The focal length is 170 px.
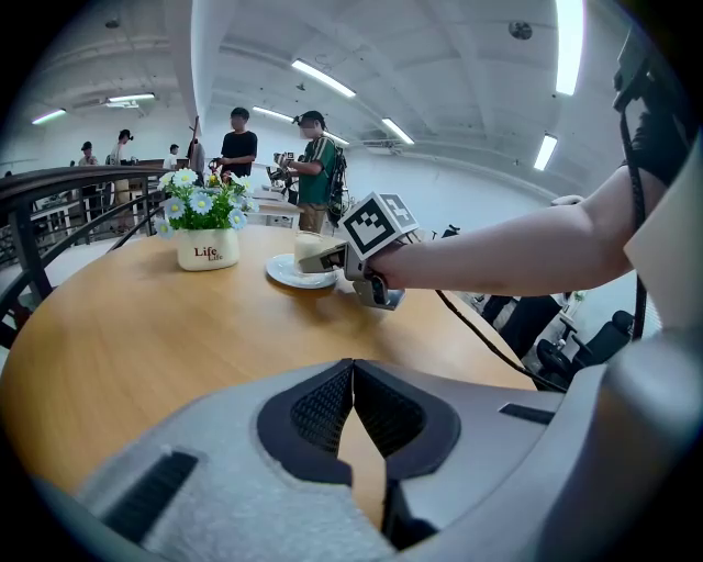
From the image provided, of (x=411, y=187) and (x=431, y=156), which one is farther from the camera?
(x=411, y=187)

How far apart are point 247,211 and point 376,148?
6.300m

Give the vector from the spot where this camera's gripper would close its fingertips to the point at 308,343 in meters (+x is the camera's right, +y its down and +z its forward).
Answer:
(-0.060, 0.024, 0.081)

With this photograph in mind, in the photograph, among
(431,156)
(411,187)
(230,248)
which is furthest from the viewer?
(411,187)

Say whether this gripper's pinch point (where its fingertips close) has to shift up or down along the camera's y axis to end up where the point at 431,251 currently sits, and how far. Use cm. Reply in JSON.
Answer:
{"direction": "up", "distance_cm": 8.8}

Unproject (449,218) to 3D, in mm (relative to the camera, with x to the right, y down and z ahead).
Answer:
(2705, -1666, 4033)

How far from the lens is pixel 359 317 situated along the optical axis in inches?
10.23

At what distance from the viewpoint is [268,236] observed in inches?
19.40

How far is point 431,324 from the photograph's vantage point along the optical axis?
0.954 ft

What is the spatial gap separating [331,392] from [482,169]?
5222 mm

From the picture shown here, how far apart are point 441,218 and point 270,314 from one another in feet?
16.638

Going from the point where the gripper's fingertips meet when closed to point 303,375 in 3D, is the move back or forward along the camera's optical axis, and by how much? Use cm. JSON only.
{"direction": "back", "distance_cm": 3.1}

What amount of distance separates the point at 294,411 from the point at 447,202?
525.5 cm

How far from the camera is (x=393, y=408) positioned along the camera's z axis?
66 mm

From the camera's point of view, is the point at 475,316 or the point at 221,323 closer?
the point at 221,323

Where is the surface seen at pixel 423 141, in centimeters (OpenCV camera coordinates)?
(203.5, -391.7, 366.7)

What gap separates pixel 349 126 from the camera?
432.2cm

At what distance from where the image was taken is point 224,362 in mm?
135

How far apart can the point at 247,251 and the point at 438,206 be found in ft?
16.718

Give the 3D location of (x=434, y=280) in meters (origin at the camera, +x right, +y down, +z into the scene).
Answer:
(0.106, 0.001, 0.198)

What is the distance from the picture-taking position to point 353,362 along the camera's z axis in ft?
0.320

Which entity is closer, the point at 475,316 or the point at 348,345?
the point at 348,345

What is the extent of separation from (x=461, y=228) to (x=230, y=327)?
16.469 ft

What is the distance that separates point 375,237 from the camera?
0.651 feet

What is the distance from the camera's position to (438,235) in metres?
4.279

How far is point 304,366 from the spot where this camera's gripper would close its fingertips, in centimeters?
8.8

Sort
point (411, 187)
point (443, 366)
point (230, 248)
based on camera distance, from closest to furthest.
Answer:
point (443, 366), point (230, 248), point (411, 187)
